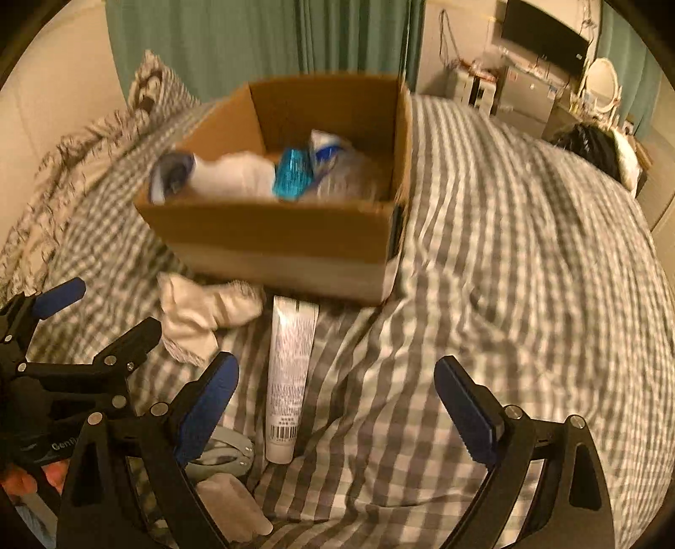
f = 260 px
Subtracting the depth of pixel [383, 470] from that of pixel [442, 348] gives 4 cm.
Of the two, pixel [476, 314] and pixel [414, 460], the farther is pixel [476, 314].
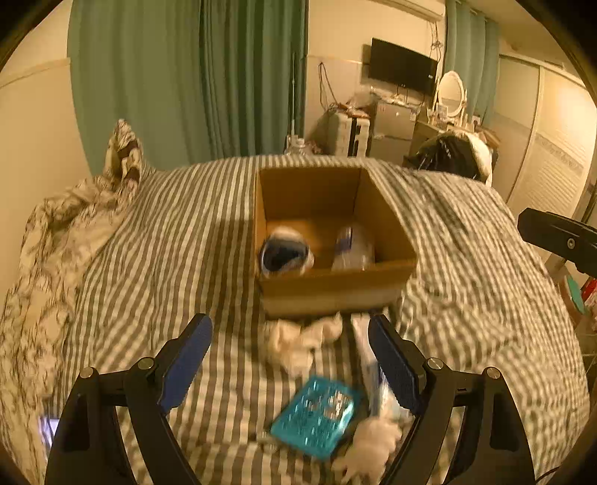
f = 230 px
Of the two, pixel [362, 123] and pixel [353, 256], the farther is pixel [362, 123].
